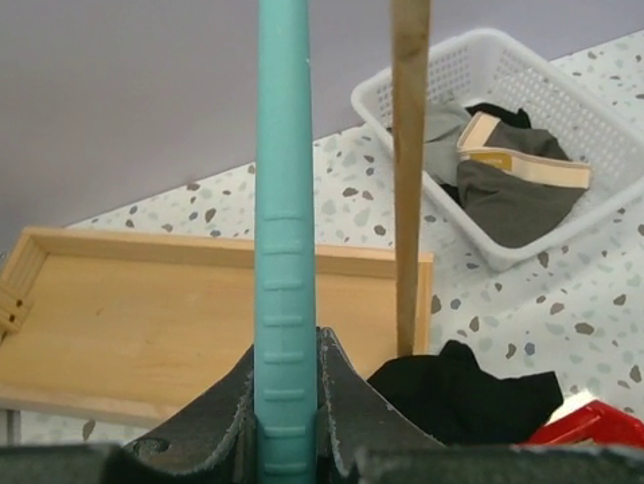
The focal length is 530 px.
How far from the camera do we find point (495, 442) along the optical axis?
51.0cm

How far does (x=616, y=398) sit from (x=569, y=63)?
0.57 m

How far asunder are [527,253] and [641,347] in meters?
0.18

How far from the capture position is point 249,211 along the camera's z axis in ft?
2.54

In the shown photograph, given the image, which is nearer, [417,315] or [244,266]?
[417,315]

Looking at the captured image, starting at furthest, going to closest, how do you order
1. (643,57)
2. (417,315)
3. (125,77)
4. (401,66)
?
(643,57), (125,77), (417,315), (401,66)

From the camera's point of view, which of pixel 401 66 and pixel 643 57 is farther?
pixel 643 57

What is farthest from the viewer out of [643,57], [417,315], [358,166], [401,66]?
[643,57]

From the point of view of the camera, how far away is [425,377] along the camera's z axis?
1.754ft

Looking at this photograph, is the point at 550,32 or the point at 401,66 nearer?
the point at 401,66

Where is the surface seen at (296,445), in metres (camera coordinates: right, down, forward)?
(-0.004, 0.033, 0.084)

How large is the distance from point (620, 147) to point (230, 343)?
1.810 ft

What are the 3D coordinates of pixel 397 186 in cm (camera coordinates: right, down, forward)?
(4.4, -3.3, 31.0)

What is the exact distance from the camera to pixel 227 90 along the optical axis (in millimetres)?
714

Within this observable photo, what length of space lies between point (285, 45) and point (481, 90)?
80.0cm

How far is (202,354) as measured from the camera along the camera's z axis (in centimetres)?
64.9

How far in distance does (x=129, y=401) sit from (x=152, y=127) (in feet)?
1.19

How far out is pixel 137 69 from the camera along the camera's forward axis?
0.65 metres

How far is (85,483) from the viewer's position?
0.110 feet

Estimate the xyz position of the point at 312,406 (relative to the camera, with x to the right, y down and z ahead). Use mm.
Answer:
(-2, 27, 86)

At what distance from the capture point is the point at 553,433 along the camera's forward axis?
51.5cm

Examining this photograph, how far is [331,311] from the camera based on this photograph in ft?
2.17

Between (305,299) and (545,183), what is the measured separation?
0.69m
